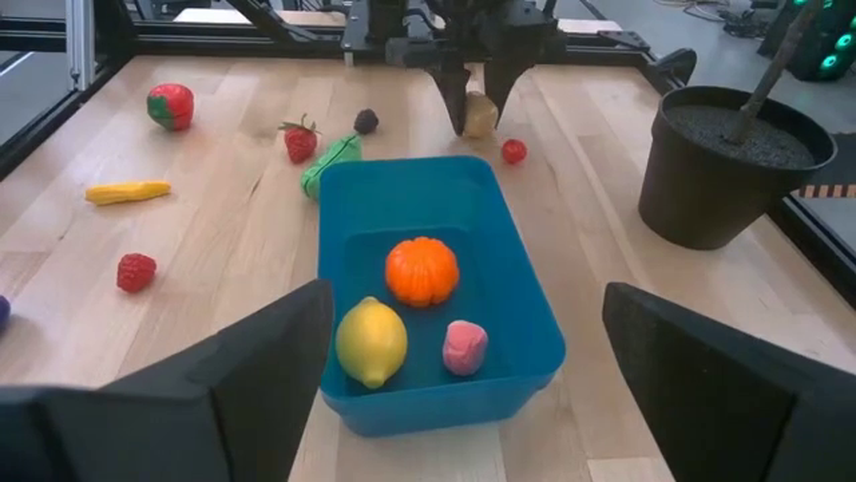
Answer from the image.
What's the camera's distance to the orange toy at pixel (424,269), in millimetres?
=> Looks like 298 mm.
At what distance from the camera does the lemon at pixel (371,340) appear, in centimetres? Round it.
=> It's about 25 cm away.
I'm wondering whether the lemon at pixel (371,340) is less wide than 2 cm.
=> no
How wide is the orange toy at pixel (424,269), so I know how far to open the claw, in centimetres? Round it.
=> Around 5 cm across.
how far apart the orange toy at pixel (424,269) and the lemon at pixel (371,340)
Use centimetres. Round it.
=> Close to 7 cm.
